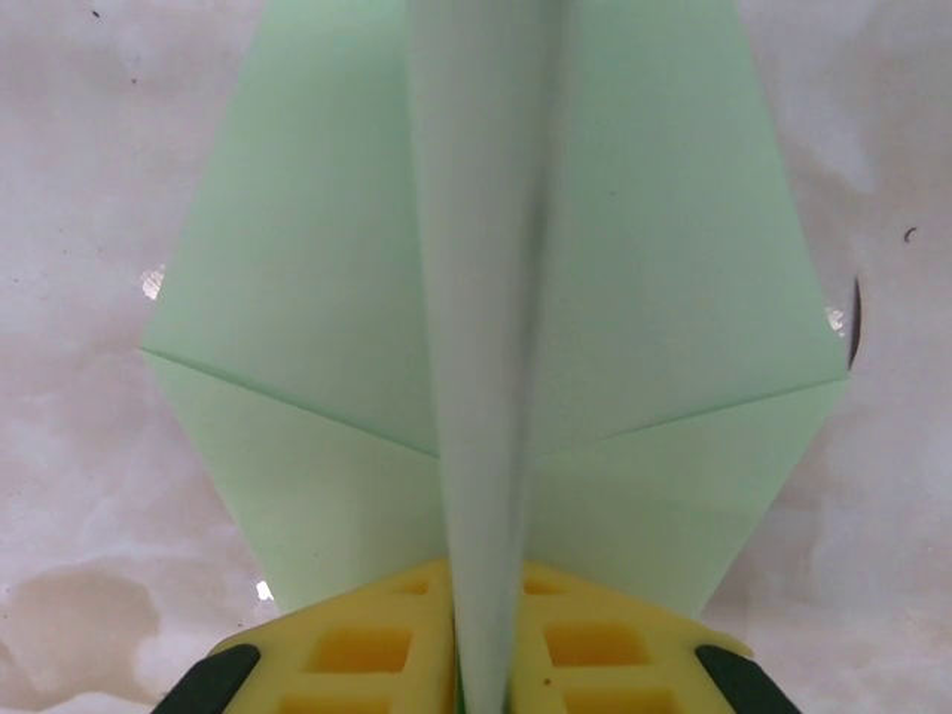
Is the green paper near (692, 350) less than 8 centimeters from the gripper's fingertips? Answer yes or no.

Yes

